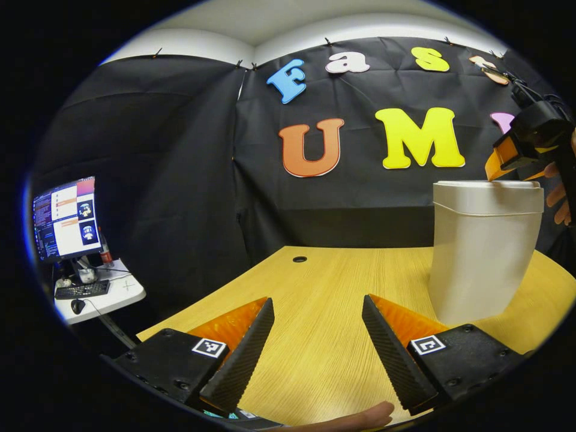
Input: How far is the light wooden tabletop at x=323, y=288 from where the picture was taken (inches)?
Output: 16.5 in.
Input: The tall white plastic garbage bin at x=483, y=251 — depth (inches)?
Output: It's 5.9 in away.
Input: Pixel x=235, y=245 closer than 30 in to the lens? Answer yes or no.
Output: No
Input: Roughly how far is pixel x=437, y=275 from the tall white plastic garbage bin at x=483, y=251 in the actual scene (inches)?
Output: Approximately 4.9 in.
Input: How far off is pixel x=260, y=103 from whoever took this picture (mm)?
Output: Pixel x=260, y=103 sits about 828 mm away.
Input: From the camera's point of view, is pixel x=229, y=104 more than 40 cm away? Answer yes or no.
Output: Yes
